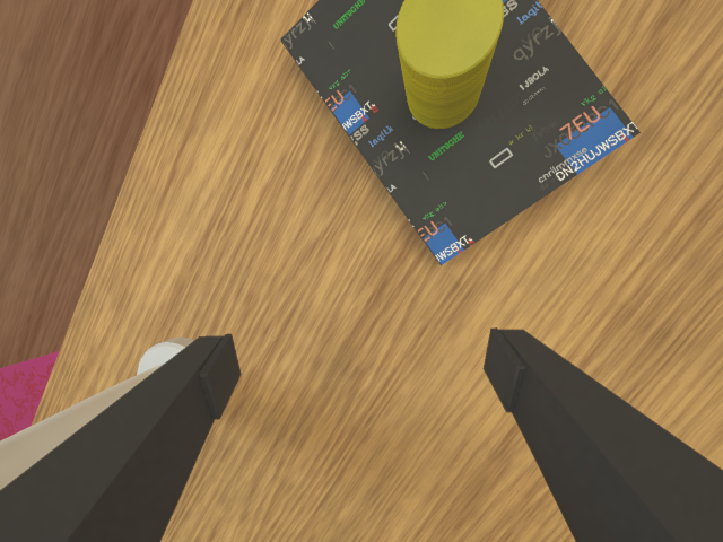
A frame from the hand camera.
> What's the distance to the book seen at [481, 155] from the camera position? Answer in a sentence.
It's about 22.0 cm away.
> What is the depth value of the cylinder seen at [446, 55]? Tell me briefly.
Somewhere near 15.3 cm.
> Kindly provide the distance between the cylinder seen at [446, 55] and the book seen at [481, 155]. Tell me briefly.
Roughly 8.4 cm.
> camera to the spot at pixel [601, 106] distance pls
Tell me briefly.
Depth: 20.2 cm.
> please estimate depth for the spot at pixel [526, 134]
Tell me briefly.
21.3 cm.
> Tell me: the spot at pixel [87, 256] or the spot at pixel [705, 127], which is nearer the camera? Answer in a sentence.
I'd say the spot at pixel [705, 127].
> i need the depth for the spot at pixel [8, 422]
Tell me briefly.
149.6 cm or so.
